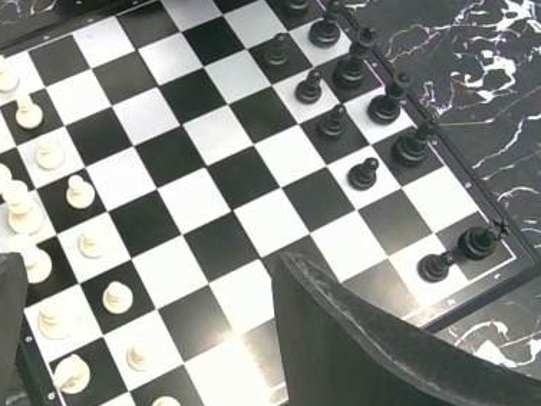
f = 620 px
> ok so the spot at pixel (507, 171) and the spot at pixel (221, 362), which one is further away from the camera in this shot
The spot at pixel (507, 171)
> What's the z-distance of the spot at pixel (376, 119) from the camera?
About 0.395 metres
> Could you estimate how far the spot at pixel (475, 300) is from the camera?
About 0.363 metres
> Next, the distance between the spot at pixel (307, 112) and the spot at pixel (279, 60).
About 0.039 metres
> What's the camera's distance to the spot at pixel (7, 326)?
About 0.122 metres
> Is the separation between the spot at pixel (279, 60) and the camera under 0.5 metres? Write 1 for yes and 0 for no.
1
